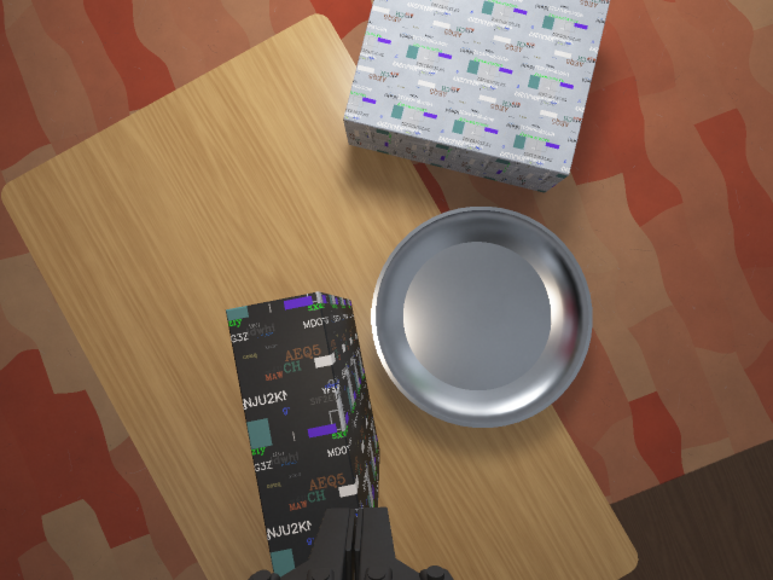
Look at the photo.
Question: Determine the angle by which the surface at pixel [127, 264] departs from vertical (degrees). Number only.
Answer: 90

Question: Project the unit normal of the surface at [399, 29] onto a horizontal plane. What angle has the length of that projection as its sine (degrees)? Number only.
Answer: 0

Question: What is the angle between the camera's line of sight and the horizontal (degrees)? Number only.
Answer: 88

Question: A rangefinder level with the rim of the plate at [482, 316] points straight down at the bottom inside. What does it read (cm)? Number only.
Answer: 2.3

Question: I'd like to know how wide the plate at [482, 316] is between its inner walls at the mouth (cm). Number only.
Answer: 20.9

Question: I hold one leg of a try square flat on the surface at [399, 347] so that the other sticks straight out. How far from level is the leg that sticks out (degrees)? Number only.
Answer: 68

